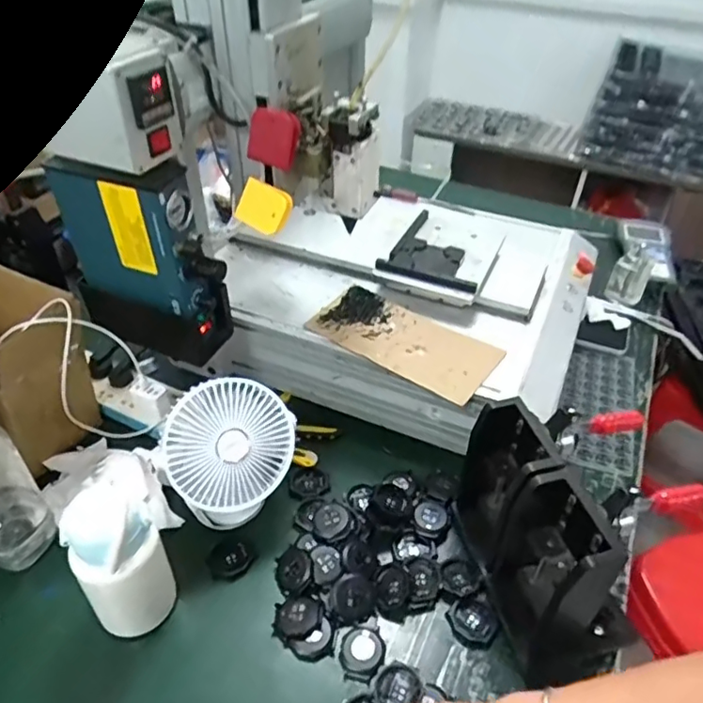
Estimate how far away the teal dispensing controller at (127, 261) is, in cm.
69.9
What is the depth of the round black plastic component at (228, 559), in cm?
68.1
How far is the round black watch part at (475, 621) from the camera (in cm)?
62.5
